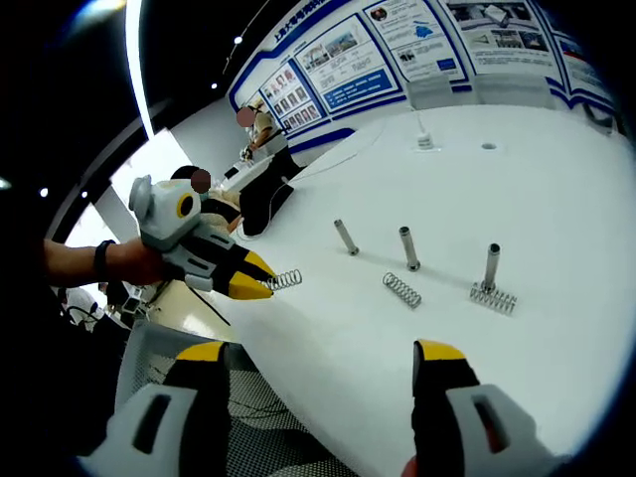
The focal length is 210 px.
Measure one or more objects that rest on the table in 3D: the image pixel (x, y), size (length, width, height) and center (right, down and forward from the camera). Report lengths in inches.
- metal pin: [413, 263]; [0.5, 0.4, 2.2]; [4.1, 0.6, 8.5] in

